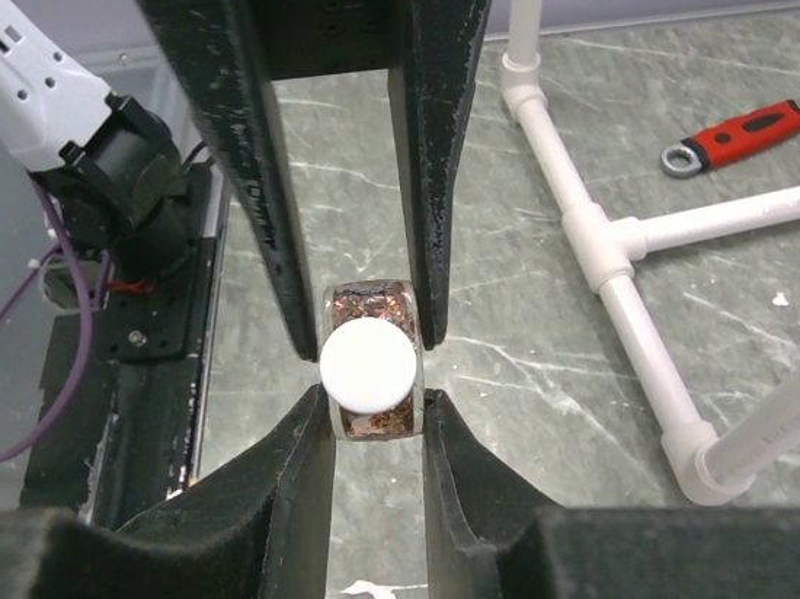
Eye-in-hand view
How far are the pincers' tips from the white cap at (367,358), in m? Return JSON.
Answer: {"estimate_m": 0.047}
